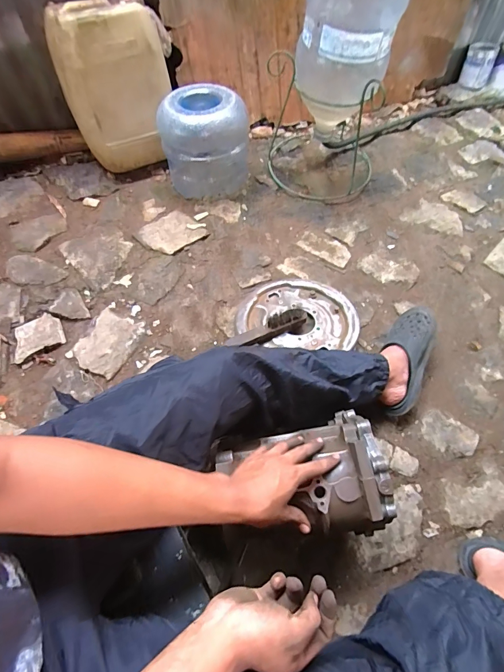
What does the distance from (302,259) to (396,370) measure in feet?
1.43

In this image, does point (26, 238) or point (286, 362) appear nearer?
point (286, 362)

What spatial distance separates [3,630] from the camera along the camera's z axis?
0.30m

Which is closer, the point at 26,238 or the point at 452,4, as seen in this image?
the point at 26,238

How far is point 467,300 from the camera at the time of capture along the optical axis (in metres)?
0.98

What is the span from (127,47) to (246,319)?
0.77 m

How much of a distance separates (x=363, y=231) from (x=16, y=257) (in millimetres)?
1003

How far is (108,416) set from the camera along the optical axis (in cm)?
47.0

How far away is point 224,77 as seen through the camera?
3.941ft

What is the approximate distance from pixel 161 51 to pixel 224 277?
0.64m

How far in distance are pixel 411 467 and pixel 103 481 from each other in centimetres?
65.5

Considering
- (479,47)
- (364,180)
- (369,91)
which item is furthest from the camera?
(479,47)

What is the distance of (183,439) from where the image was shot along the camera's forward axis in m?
0.48

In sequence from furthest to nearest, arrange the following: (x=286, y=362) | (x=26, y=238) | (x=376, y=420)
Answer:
(x=26, y=238), (x=376, y=420), (x=286, y=362)

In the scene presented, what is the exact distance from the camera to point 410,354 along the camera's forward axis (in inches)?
30.87

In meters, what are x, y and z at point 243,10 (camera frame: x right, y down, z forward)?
(-0.026, -1.027, 1.133)

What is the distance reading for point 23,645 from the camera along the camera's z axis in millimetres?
315

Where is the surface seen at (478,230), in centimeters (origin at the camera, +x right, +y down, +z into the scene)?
(69.1, -32.3, 109.4)

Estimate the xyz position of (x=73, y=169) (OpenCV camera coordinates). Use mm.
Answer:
(-563, -525, 1134)

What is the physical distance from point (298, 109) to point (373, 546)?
1.39 meters

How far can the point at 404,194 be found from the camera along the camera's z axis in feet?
3.81

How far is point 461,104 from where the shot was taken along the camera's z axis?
4.605 feet
